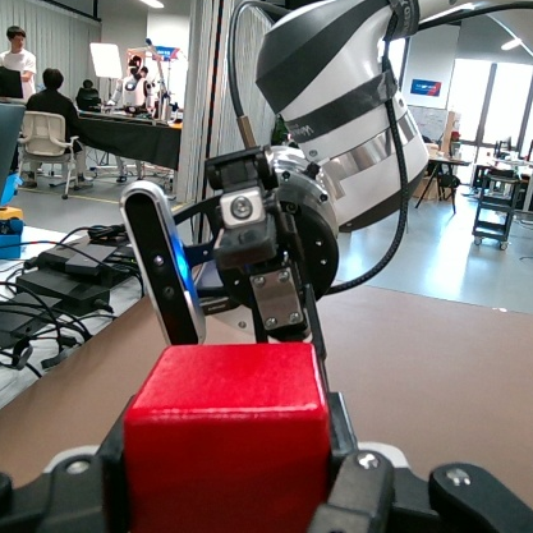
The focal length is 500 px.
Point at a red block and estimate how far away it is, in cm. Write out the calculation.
Position in the image: (226, 423)
Endpoints: (124, 438), (329, 438)
Span in pixels = 329 - 124 = 205 px
Real span ~ 5.1 cm
Depth = focal length * real span / span in pixels = 500 * 5.1 / 205 = 12.4 cm
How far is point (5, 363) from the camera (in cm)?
77.2
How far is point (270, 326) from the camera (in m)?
0.323
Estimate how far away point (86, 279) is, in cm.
106.9
